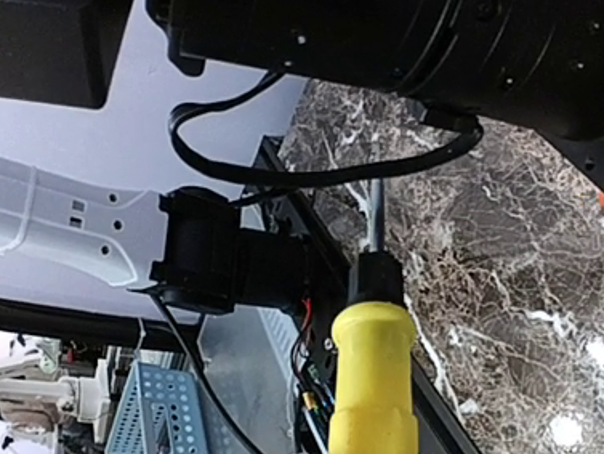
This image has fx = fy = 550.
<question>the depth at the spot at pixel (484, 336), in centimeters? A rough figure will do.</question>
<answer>28 cm</answer>
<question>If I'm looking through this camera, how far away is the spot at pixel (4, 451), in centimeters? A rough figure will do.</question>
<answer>303 cm</answer>
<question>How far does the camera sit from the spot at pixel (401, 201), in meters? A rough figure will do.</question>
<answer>0.37 m</answer>
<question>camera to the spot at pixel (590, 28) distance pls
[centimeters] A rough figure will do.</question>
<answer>10 cm</answer>
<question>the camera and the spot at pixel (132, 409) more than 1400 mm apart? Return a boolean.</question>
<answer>false</answer>
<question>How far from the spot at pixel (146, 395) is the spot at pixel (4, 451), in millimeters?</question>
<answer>3233 mm</answer>
